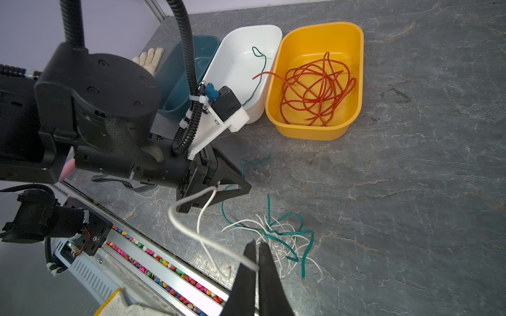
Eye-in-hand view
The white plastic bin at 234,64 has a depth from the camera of 0.504 metres.
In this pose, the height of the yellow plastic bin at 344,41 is 0.066 metres.
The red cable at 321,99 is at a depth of 0.368 metres.
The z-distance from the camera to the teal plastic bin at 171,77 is 0.531 metres.
